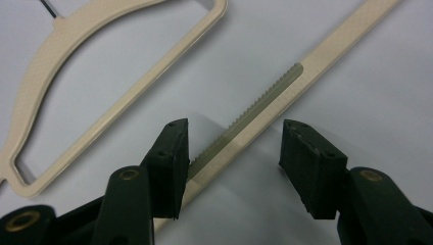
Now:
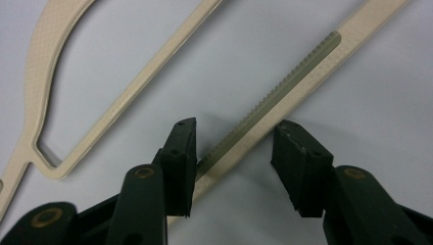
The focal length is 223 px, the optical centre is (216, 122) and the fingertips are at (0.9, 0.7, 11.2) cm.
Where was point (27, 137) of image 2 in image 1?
[6, 153]
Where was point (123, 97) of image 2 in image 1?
[106, 116]
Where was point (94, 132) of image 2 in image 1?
[74, 149]
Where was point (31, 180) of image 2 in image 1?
[2, 197]
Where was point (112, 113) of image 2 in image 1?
[95, 130]
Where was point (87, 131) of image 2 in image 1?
[67, 148]
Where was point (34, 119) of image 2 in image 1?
[16, 136]
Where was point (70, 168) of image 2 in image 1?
[45, 185]
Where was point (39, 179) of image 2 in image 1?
[10, 196]
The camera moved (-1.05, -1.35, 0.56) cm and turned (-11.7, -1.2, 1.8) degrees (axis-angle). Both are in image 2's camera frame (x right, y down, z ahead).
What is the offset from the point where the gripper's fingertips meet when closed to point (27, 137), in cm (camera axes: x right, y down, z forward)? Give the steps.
Same point in image 1: (6, 153)
Lens distortion: small
Without the rotation = (6, 153) rotated by (11.7, 1.2, -1.8) degrees = (17, 113)
Shift in y = 113 − 137 = -24 px
Pixels from centre = 113 − 122 = -9 px
Depth = (focal length × move down − pixels from centre × move ahead) ÷ shift = (223 × (-1.35) − (-9) × 0.56) ÷ (-24) = (-301.05 − (-5.04)) ÷ (-24) = -296.01 ÷ (-24) = 12.3 cm
Right of the camera ≈ -10.6 cm
Down from the camera ≈ 0.8 cm
From the fingertips = (right, down, depth) − fingertips = (-10.6, 0.8, 12.3) − (0.9, 0.7, 11.2) = (-11.5, 0.1, 1.1) cm
Between the fingers? no
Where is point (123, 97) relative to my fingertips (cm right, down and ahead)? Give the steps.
Same point in image 1: (106, 116)
Lens distortion: small
Without the rotation = (106, 116) rotated by (11.7, 1.2, -1.8) degrees = (108, 73)
Shift in y = 73 − 97 = -24 px
Pixels from centre = 73 − 122 = -49 px
Depth = (focal length × move down − pixels from centre × move ahead) ÷ shift = (223 × (-1.35) − (-49) × 0.56) ÷ (-24) = (-301.05 − (-27.44)) ÷ (-24) = -273.61 ÷ (-24) = 11.4 cm
Right of the camera = (x − centre x) × depth ÷ focal length = (123 − 216) × 11.4 ÷ 223 = -4.8 cm
Down from the camera = (y − centre y) × depth ÷ focal length = (97 − 122) × 11.4 ÷ 223 = -1.3 cm
From the fingertips = (right, down, depth) − fingertips = (-4.8, -1.3, 11.4) − (0.9, 0.7, 11.2) = (-5.7, -2.0, 0.2) cm
Between the fingers? no
